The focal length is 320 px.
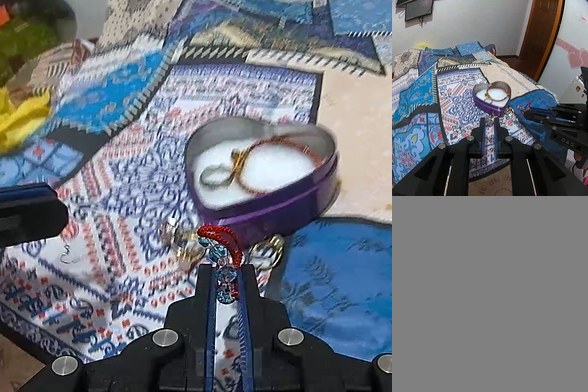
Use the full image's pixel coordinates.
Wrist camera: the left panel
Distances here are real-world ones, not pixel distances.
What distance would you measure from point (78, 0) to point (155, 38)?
1.35m

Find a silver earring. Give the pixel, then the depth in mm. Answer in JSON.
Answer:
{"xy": [68, 253], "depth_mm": 185}

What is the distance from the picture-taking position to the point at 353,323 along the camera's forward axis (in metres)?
0.13

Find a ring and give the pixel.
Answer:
[215,177]

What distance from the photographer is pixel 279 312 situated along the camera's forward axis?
0.297 ft

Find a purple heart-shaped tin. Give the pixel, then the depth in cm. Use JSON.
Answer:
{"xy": [282, 206], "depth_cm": 16.9}

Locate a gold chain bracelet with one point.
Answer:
(272,164)

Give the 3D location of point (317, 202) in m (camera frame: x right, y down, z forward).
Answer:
(0.072, 0.004, 0.181)

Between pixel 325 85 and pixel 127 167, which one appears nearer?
pixel 127 167

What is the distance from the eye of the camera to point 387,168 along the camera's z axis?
0.20 m

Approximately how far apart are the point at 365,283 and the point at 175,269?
107mm

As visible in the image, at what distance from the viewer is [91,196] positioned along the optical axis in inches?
8.89

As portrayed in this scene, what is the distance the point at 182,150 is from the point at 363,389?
0.756ft

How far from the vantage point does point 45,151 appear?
255 millimetres

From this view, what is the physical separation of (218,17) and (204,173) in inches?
19.23

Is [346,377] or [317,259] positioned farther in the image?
[317,259]

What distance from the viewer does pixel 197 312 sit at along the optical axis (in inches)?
3.58

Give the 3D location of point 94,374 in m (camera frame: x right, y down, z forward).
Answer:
(-0.026, 0.044, 0.069)

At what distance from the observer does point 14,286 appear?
0.17 meters

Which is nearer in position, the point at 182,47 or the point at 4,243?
the point at 4,243

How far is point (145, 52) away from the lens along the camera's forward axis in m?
0.54
